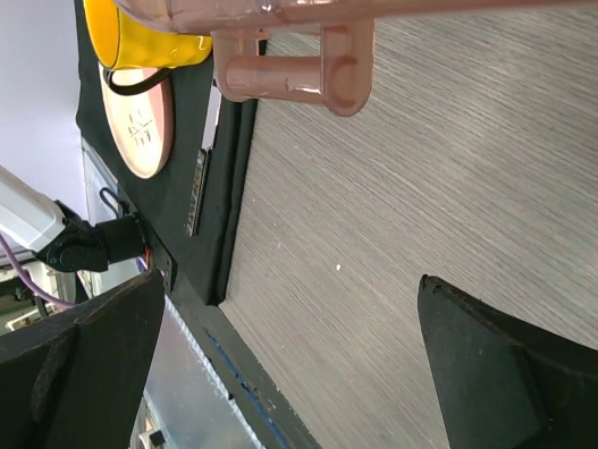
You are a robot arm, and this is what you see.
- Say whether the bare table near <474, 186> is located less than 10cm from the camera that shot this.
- no
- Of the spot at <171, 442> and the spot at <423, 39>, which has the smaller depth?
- the spot at <423, 39>
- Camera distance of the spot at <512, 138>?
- approximately 20.8cm
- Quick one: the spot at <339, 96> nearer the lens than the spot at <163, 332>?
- yes
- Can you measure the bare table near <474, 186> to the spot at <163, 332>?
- approximately 60.2cm
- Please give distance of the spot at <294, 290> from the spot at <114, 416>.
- approximately 27.8cm
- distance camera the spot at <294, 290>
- approximately 38.4cm
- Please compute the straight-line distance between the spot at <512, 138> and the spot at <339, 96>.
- approximately 15.0cm
